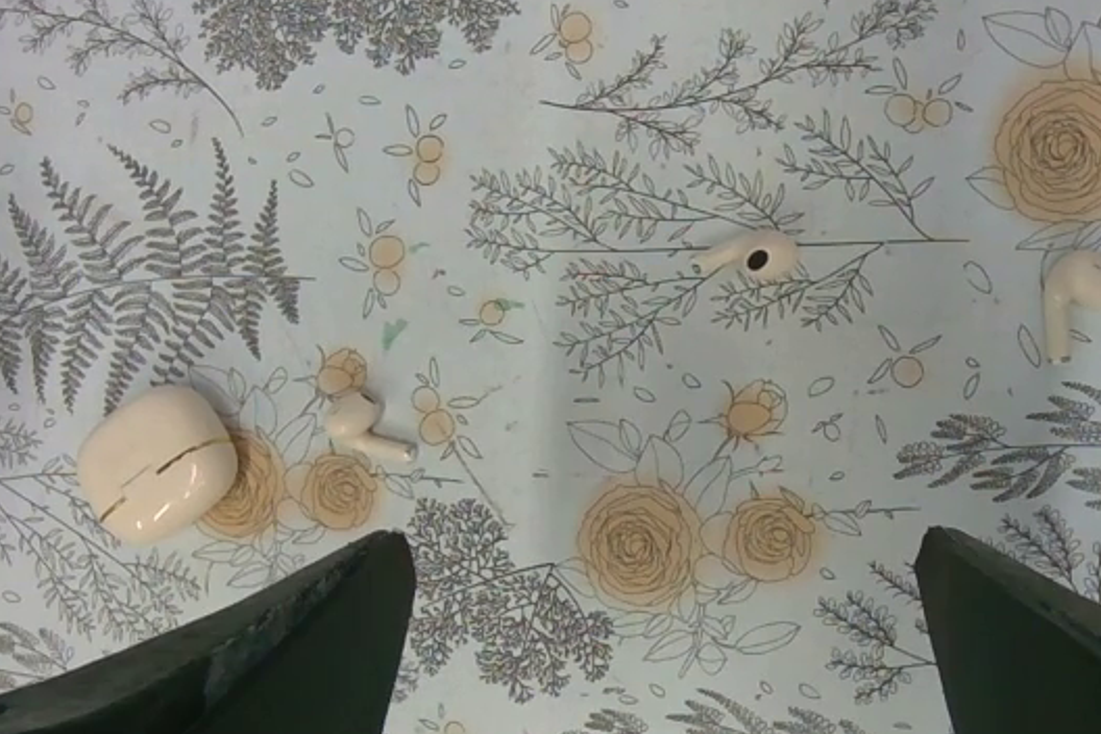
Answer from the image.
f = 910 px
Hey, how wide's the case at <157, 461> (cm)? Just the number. 5.2
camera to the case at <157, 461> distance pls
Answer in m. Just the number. 0.298
